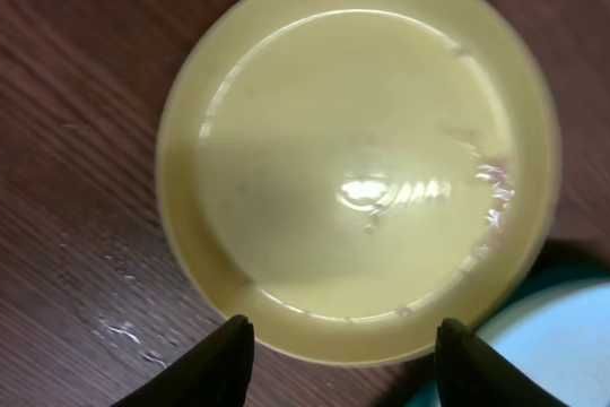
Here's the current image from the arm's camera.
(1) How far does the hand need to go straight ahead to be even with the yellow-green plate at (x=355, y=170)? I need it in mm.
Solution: about 107 millimetres
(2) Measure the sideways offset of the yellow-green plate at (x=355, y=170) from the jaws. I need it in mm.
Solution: 5 millimetres right
